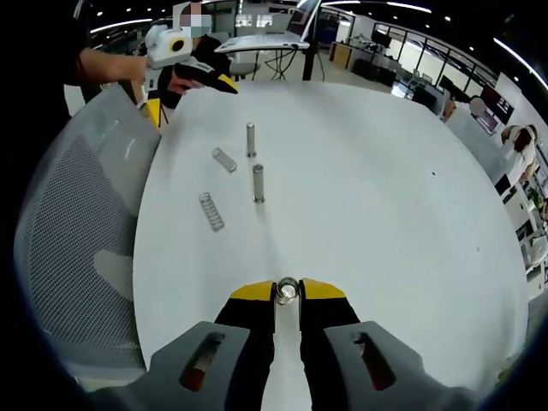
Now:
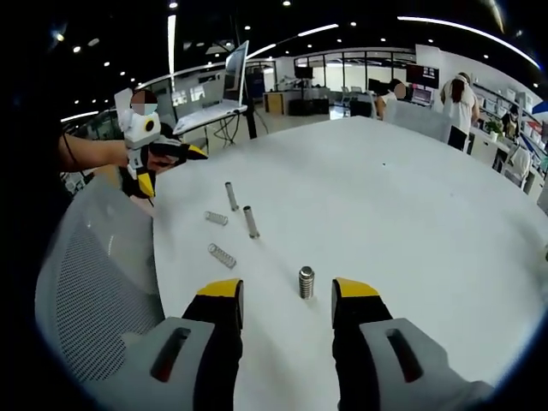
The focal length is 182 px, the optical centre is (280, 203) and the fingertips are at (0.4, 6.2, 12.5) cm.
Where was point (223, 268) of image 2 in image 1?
[208, 229]
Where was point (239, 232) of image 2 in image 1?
[244, 187]
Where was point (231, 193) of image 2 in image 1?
[251, 137]
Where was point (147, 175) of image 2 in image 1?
[158, 101]
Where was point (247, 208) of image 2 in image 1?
[258, 168]
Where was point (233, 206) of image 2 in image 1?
[249, 152]
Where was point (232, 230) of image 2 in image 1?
[236, 182]
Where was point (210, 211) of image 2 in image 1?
[220, 150]
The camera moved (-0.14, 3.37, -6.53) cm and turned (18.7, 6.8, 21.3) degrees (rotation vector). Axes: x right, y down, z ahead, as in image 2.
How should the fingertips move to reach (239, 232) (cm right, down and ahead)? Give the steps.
In image 1: (244, 187)
Lens distortion: small
Corrected for the turn = (244, 187) rotated by (-18.7, -6.8, -21.3) degrees = (227, 266)
Parallax in y = 266 - 232 = 34 px
Pixels from centre = 266 - 203 = 63 px
Depth = (focal length * move down - pixels from centre * move ahead) / parallax = (182 * 3.37 - 63 * (-6.53)) / 34 = (613.34 - (-411.39)) / 34 = 1024.73 / 34 = 30.1 cm
Right of the camera ~ -7.0 cm
Down from the camera ~ 5.0 cm
Offset = (right, down, depth) - fingertips = (-7.0, 5.0, 30.1) - (0.4, 6.2, 12.5) = (-7.4, -1.2, 17.6) cm
Would the fingertips close on that exact spot? no
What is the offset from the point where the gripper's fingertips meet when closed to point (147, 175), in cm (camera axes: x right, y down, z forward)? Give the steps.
In image 1: (158, 101)
Lens distortion: too large to triangulate
Estimated depth ~ 22.3 cm
Right of the camera ~ -20.5 cm
Down from the camera ~ -4.2 cm
Offset = (right, down, depth) - fingertips = (-20.5, -4.2, 22.3) - (0.4, 6.2, 12.5) = (-20.9, -10.4, 9.8) cm
Would the fingertips close on that exact spot? no
